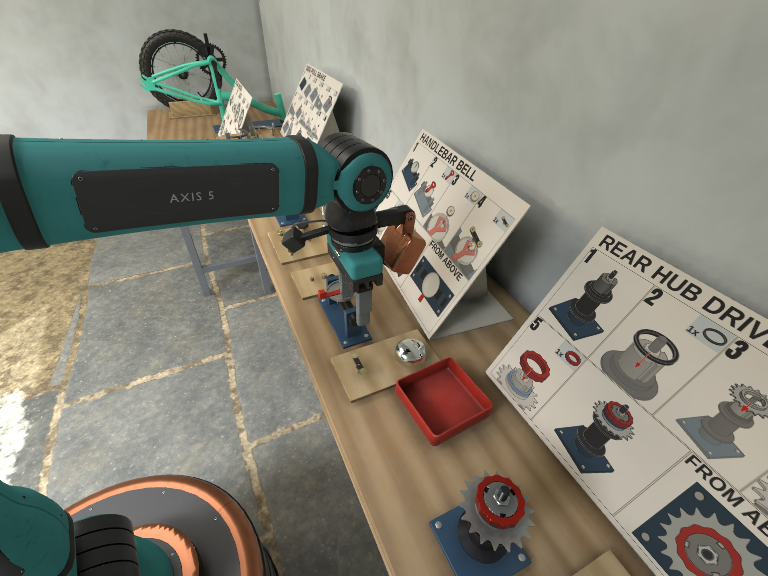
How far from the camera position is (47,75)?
2096mm

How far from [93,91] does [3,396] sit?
1.728m

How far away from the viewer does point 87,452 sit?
140.5 cm

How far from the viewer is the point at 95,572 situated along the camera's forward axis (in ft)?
1.830

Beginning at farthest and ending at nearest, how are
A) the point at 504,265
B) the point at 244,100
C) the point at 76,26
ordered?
the point at 76,26 > the point at 244,100 > the point at 504,265

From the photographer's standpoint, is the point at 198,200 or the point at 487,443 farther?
the point at 487,443

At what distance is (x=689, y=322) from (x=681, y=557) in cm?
26.8

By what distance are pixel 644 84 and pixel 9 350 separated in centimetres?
251.6

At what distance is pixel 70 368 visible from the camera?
1702mm

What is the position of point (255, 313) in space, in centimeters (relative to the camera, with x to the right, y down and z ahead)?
(-68.2, 13.5, 201.0)

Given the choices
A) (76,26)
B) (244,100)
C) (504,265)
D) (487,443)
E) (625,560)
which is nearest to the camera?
(625,560)

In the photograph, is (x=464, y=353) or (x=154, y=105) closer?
(x=464, y=353)

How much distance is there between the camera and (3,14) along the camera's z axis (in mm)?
1902

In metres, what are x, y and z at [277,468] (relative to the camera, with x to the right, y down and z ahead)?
(-0.388, 0.657, 1.379)

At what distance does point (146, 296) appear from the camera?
2.091 m

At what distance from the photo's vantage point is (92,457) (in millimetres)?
1391

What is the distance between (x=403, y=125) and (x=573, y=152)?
59.7cm

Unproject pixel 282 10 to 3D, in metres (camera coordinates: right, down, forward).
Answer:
(-0.510, -1.394, 1.902)

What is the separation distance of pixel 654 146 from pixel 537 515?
515mm

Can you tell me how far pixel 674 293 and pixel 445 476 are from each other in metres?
0.384

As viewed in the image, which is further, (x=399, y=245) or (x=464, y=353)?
(x=464, y=353)

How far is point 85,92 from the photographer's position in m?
2.204

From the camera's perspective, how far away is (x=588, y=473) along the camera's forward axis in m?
0.518
